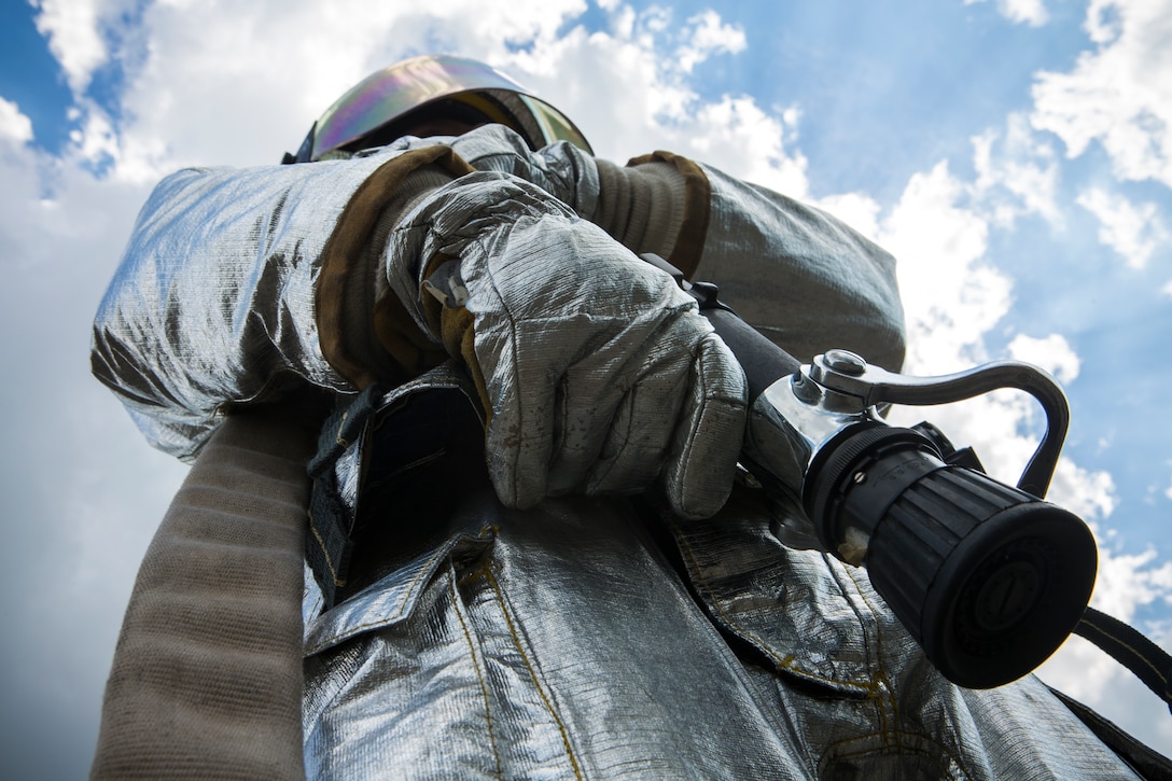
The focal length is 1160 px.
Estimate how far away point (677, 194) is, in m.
1.02
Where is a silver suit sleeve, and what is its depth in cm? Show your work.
Position in the image: (221, 294)
Opposite edges: (136, 421), (315, 163)
Span in pixels = √((315 - 136)² + (421 - 163)²) = 314 px
Physical span ≈ 20.9 cm
Depth = focal length · physical span / span in pixels = 1160 · 20.9 / 314 = 77.2 cm
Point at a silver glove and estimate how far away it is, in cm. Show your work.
Position in the image: (572, 348)
Opposite edges: (417, 204), (723, 497)
Span in pixels = √((723 - 417)² + (497 - 204)²) = 424 px
Physical span ≈ 22.9 cm
Depth = focal length · physical span / span in pixels = 1160 · 22.9 / 424 = 62.7 cm
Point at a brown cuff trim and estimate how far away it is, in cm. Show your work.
Position in the image: (351, 260)
Opposite edges: (335, 370), (403, 154)
Span in pixels = √((403 - 335)² + (370 - 154)²) = 226 px
Physical span ≈ 13.6 cm
Depth = focal length · physical span / span in pixels = 1160 · 13.6 / 226 = 69.8 cm
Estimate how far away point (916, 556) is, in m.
0.52
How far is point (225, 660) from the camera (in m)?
0.57
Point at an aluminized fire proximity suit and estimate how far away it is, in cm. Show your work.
Position in the image: (558, 471)
Opposite edges: (157, 189), (1128, 772)
Span in pixels = √((1128 - 157)² + (772 - 189)²) = 1133 px
Physical span ≈ 64.8 cm
Depth = focal length · physical span / span in pixels = 1160 · 64.8 / 1133 = 66.3 cm
